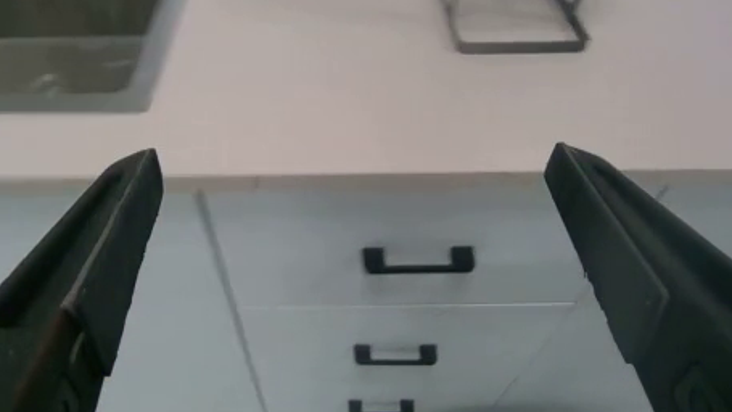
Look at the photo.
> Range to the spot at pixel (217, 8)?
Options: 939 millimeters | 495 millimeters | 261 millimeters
495 millimeters
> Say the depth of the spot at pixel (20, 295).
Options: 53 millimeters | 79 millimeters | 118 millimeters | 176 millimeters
79 millimeters
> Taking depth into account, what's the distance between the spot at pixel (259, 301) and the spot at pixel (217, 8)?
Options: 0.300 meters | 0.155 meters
0.300 meters
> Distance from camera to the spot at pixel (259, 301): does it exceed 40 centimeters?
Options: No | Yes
Yes
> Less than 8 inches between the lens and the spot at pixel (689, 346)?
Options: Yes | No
Yes
